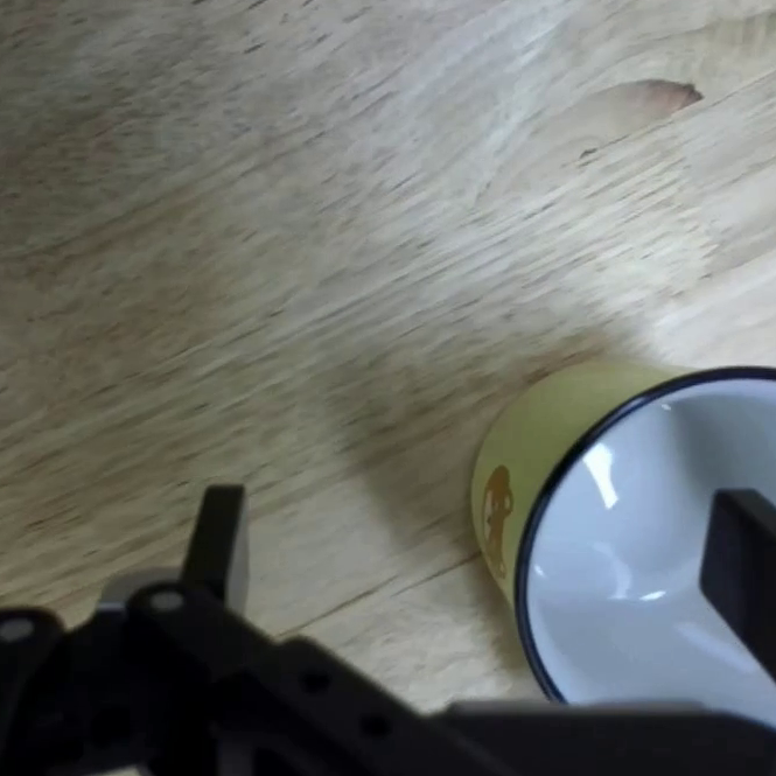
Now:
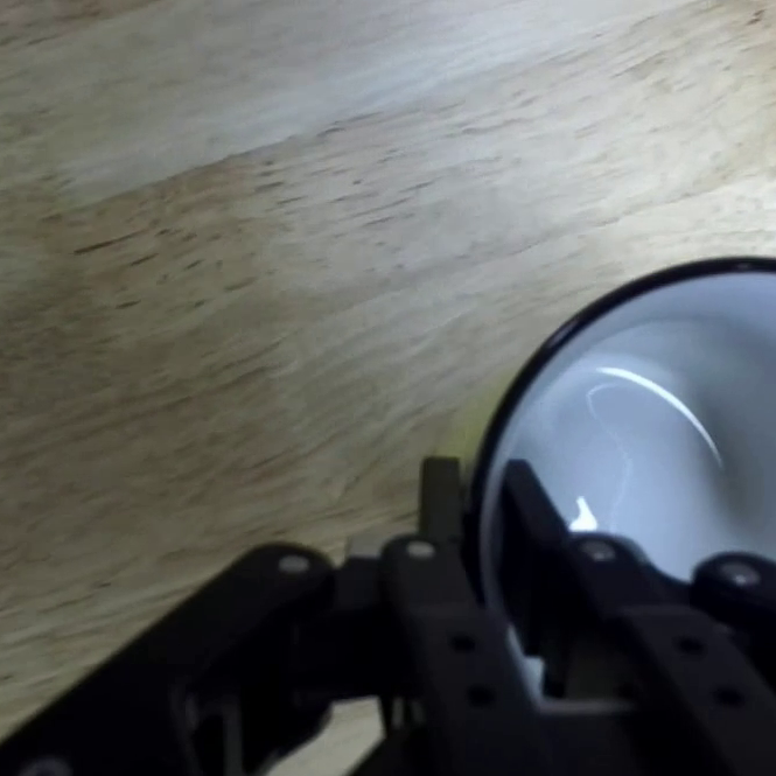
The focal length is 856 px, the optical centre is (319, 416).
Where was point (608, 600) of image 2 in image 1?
on the gripper
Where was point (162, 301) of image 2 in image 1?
[286, 40]
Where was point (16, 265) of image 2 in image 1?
[140, 22]
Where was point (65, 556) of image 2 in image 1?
[235, 293]
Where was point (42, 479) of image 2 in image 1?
[201, 226]
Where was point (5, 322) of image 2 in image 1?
[139, 81]
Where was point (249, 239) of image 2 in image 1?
out of view
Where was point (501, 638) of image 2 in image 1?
on the gripper
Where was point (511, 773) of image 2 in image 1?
on the gripper
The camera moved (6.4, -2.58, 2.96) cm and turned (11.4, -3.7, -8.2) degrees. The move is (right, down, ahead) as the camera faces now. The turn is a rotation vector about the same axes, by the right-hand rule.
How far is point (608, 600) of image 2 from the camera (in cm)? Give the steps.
Same point in image 1: it moves with the camera, so can't triangulate
Depth ≈ 11.4 cm
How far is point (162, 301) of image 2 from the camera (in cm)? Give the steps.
Same point in image 1: (286, 40)
Lens distortion: small
Without the rotation = (286, 40) rotated by (-11.4, 3.7, 8.2) degrees = (381, 231)
Shift in x = 381 − 162 = 219 px
Pixels from centre = 381 − 319 = 62 px
Depth = (focal length × move right − pixels from centre × move ahead) ÷ shift = (856 × 6.4 − 62 × 2.96) ÷ 219 = (5478.4 − 183.52) ÷ 219 = 5294.88 ÷ 219 = 24.2 cm
